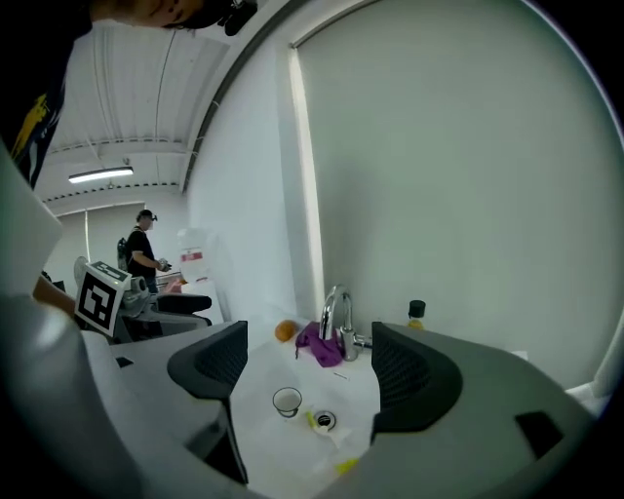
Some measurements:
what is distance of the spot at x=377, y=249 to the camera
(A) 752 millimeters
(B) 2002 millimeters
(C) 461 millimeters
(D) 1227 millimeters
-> C
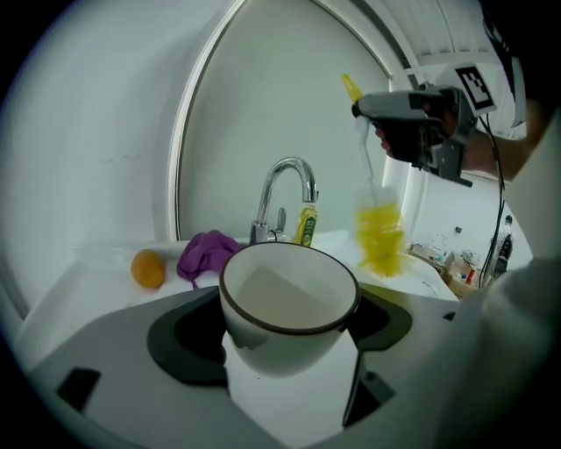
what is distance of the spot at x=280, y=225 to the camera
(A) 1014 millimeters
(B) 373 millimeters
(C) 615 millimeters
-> B
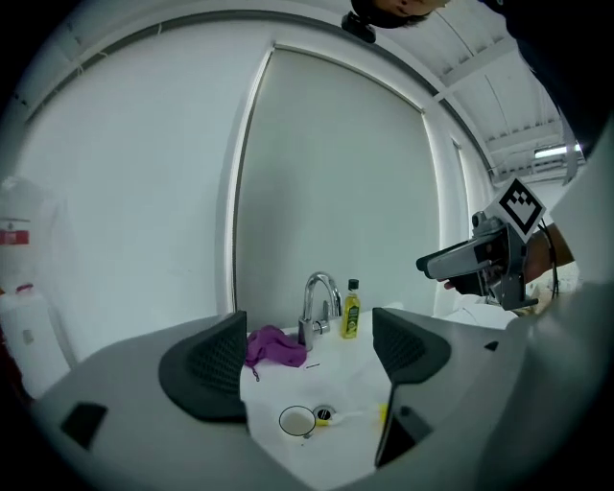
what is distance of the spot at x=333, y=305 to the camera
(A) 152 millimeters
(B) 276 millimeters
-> B
